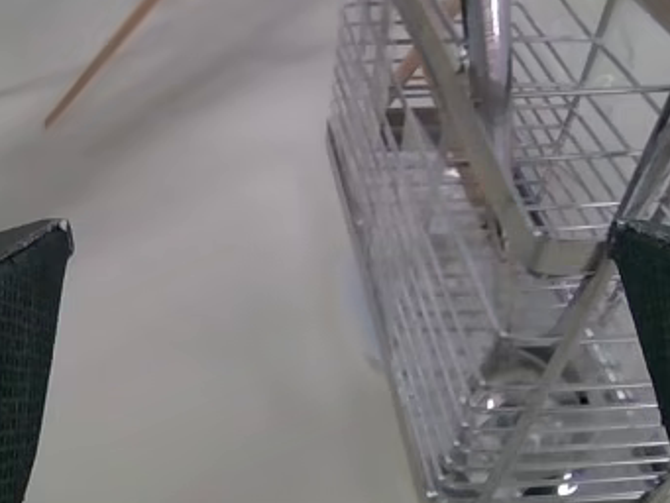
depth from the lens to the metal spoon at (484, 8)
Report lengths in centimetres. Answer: about 19.2 centimetres
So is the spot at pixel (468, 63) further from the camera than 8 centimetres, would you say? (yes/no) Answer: yes
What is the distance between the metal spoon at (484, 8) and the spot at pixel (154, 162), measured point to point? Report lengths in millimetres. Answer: about 232 millimetres
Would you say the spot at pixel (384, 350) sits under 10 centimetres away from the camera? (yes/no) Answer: no
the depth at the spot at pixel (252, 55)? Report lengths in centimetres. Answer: about 46.3 centimetres
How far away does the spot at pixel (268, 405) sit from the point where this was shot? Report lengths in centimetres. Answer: about 29.3 centimetres
